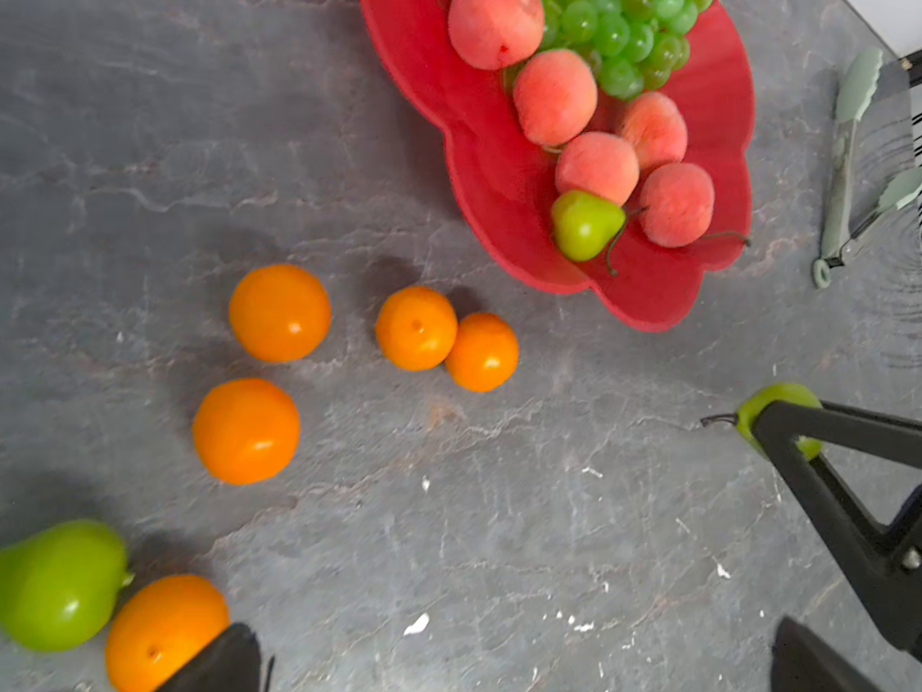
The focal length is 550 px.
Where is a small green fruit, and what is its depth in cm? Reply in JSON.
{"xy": [45, 586], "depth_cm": 14.3}
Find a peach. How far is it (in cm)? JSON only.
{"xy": [499, 10], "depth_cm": 24.0}
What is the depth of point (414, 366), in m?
0.221
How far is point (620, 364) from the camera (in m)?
0.322
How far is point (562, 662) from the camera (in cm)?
27.5
